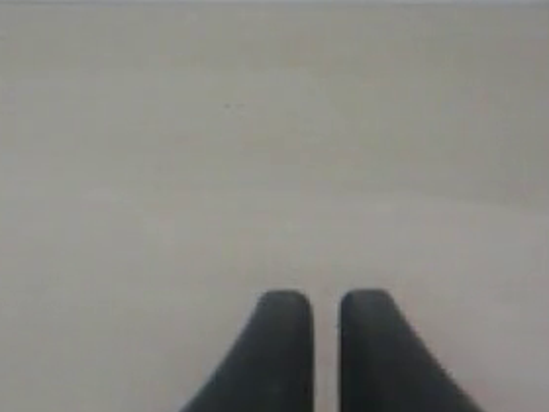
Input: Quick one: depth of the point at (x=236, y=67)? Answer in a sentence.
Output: Along the camera's viewing axis, the point at (x=236, y=67) is 61.2 cm out.
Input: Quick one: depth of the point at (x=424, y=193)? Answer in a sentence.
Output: Along the camera's viewing axis, the point at (x=424, y=193) is 48.3 cm out.
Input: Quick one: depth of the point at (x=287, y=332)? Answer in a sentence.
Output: Along the camera's viewing axis, the point at (x=287, y=332) is 10.5 cm out.
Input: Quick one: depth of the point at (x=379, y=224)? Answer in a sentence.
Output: Along the camera's viewing axis, the point at (x=379, y=224) is 46.3 cm out.
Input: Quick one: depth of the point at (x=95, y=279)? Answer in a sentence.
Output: Along the camera's viewing axis, the point at (x=95, y=279) is 44.3 cm out.
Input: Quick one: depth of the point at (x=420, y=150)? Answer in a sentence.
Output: Along the camera's viewing axis, the point at (x=420, y=150) is 51.8 cm out.
